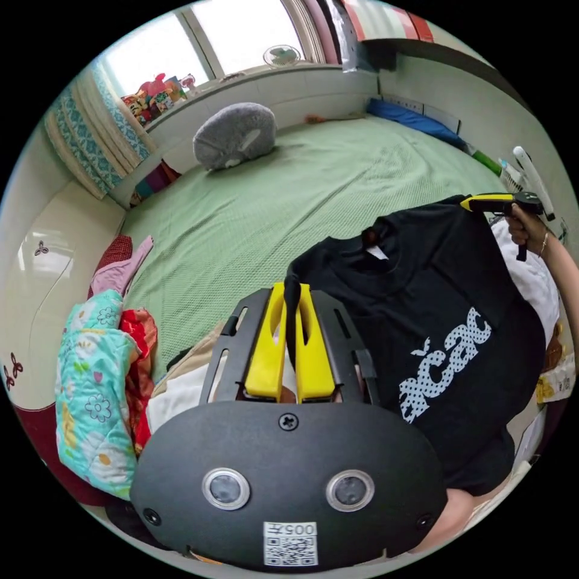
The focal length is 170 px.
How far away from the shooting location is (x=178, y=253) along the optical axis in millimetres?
575

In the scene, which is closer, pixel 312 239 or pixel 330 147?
pixel 312 239

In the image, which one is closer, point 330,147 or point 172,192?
point 330,147

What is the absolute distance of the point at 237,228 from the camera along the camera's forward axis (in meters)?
0.535

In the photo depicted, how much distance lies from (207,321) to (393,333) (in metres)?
0.451

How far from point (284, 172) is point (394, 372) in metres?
0.843

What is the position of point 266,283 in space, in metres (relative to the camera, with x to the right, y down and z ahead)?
(-0.065, -0.025, 0.412)

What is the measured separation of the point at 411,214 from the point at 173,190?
1451mm

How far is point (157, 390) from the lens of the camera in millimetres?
214

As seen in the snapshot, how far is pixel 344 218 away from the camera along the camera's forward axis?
452 millimetres

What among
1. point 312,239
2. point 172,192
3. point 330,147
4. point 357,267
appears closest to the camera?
point 357,267

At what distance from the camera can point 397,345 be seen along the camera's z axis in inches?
11.59

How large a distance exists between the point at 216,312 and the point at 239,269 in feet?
0.440

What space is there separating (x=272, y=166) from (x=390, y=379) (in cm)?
96.8

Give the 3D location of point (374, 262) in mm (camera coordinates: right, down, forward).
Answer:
(182, -71, 350)

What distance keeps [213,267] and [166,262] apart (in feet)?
0.940

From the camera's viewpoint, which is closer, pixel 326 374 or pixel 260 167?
pixel 326 374

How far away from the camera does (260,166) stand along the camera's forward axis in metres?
0.744

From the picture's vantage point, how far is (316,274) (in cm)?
37.3

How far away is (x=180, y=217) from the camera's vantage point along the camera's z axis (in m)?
0.709

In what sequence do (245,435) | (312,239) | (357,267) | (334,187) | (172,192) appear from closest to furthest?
1. (245,435)
2. (357,267)
3. (312,239)
4. (334,187)
5. (172,192)

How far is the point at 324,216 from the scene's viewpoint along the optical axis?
1.536 feet

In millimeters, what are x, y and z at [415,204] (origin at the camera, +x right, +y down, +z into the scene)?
(389, -281, 406)
